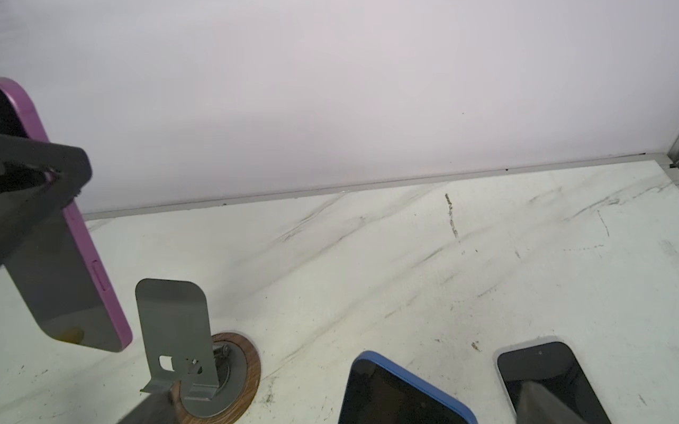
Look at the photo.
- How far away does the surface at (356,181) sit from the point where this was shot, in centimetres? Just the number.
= 55
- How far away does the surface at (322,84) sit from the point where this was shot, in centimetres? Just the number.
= 44
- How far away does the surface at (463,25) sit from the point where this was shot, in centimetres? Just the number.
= 39
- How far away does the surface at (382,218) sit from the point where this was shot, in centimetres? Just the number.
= 49
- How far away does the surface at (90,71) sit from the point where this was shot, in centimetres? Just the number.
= 44
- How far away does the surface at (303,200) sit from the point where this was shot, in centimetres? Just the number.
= 53
